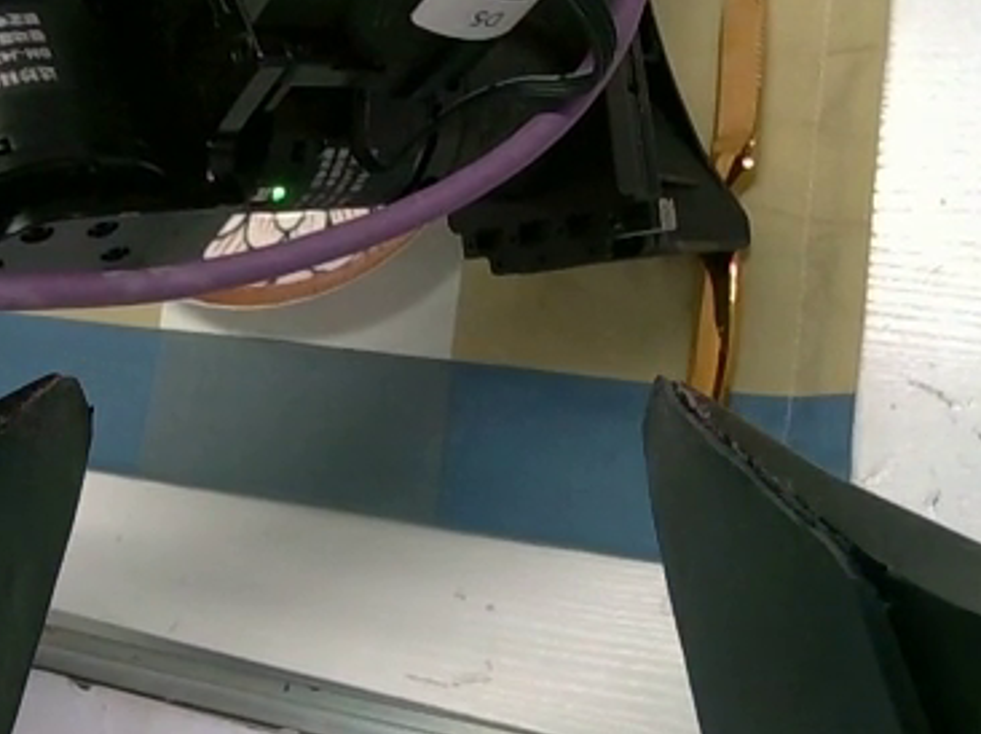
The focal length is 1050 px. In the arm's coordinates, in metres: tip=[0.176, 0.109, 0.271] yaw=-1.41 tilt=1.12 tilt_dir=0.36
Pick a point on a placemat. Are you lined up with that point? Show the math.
Placemat: at (416, 395)
Spot straight below the gripper: (648, 465)
Gap right in the picture ≈ -0.090 m
Gap up in the picture ≈ 0.028 m
Picture right, in the arm's axes = (cos(yaw), sin(yaw)) = (cos(-1.41), sin(-1.41)) = (0.160, -0.987)
Picture up, in the arm's axes = (-sin(yaw), cos(yaw)) = (0.987, 0.160)
Move = gap right × picture right + gap up × picture up = -0.090 × (0.160, -0.987) + 0.028 × (0.987, 0.160) = (0.013, 0.093) m
Goal = tip + move = (0.176, 0.109) + (0.013, 0.093) = (0.189, 0.202) m
Length of the move = √(0.013² + 0.093²) = 0.094 m
Lined up (within 0.02 m)? 0.094 ≥ 0.02, so no
